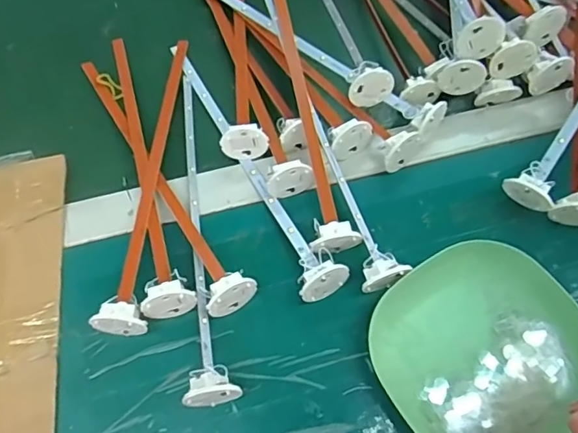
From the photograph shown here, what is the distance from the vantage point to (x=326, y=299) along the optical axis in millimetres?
393

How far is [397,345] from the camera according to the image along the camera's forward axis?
0.37 metres

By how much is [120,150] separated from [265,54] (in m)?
0.16

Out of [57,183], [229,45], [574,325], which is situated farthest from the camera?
[229,45]

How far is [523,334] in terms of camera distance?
14.66 inches

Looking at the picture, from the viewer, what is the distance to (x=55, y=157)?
17.58 inches

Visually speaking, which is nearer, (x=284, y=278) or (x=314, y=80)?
(x=284, y=278)

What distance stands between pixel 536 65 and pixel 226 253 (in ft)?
0.98

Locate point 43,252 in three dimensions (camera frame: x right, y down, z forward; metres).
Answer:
(-0.194, 0.028, 0.410)

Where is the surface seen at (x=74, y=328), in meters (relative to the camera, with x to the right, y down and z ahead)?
(-0.161, 0.084, 0.388)

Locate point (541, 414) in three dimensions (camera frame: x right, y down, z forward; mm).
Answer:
(170, 133, 344)

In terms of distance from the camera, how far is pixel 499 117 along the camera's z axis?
463 mm

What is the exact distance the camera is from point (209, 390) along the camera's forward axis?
336mm

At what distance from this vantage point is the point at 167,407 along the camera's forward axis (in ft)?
1.20

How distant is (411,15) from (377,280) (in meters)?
0.28

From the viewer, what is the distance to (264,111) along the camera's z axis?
1.471ft

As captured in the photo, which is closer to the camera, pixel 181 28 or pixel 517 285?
pixel 517 285

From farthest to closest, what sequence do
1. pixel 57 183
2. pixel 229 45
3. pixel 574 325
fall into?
pixel 229 45, pixel 57 183, pixel 574 325

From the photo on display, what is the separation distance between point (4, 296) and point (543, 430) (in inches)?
15.65

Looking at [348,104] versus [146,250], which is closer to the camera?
[146,250]

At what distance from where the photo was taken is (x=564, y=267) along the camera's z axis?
1.300 feet

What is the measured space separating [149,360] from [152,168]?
0.16 meters

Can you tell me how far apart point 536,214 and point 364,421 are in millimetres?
213
